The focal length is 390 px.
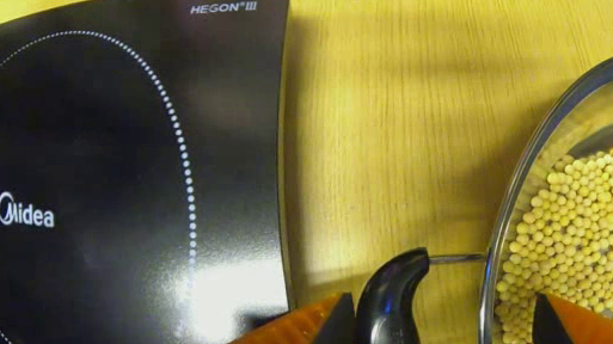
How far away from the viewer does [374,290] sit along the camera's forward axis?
0.125m

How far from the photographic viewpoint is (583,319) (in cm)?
9.4

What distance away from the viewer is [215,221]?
6.06 inches

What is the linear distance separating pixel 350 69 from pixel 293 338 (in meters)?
0.163

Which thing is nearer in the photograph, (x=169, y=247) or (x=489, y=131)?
(x=169, y=247)

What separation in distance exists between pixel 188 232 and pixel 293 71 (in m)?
0.119

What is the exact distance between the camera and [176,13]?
174 millimetres

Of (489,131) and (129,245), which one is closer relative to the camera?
(129,245)

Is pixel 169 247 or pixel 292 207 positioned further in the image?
pixel 292 207

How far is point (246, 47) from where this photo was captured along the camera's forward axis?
0.555 ft

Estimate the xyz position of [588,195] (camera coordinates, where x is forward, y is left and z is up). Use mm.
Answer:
(171, -156, -18)

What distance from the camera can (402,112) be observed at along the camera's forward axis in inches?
7.94

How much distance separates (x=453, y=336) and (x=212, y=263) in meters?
0.127

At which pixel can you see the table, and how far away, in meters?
(410,5), 0.219 meters

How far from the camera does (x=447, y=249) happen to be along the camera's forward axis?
0.604ft

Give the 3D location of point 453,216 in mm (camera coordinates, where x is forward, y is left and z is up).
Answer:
(188, -76, -28)

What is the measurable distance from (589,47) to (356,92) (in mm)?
176

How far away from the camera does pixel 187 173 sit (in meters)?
0.158
